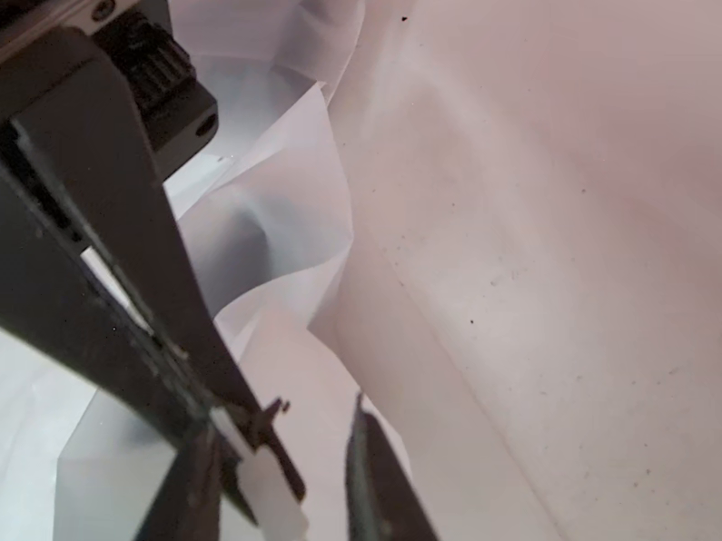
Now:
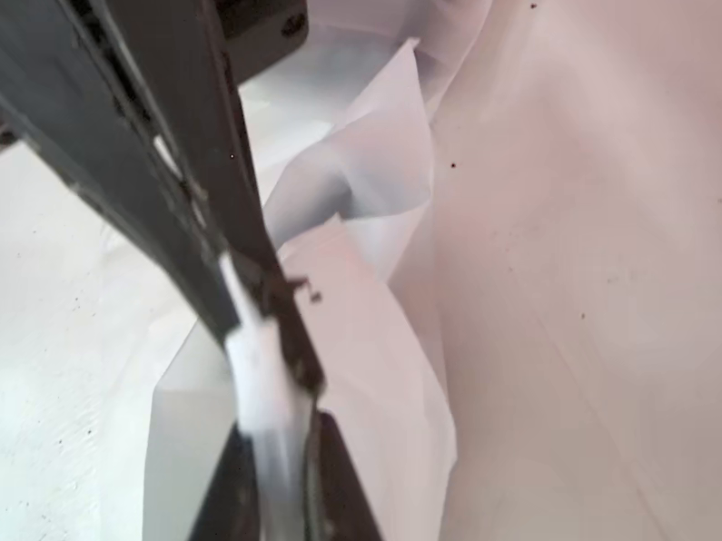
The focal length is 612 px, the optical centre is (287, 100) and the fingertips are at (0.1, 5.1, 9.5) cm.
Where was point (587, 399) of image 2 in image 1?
[482, 405]
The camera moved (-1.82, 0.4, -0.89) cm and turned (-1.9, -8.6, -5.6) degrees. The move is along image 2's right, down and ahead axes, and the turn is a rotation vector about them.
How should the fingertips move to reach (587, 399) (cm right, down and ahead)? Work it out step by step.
Match in image 1: (482, 405)
Lens distortion: small
With the camera's turn undone = (482, 405) rotated by (1.9, 8.6, 5.6) degrees = (553, 419)
Shift in x = 553 − 587 = -34 px
Pixels from centre = 553 − 287 = 266 px
Depth = (focal length × move right − pixels from centre × move ahead) ÷ shift = (612 × (-1.82) − 266 × (-0.89)) ÷ (-34) = (-1113.84 − (-236.74)) ÷ (-34) = -877.1 ÷ (-34) = 25.8 cm
Right of the camera ≈ 12.7 cm
Down from the camera ≈ 11.8 cm
From the fingertips = (right, down, depth) − fingertips = (12.7, 11.8, 25.8) − (0.1, 5.1, 9.5) = (12.6, 6.7, 16.3) cm
Between the fingers? no
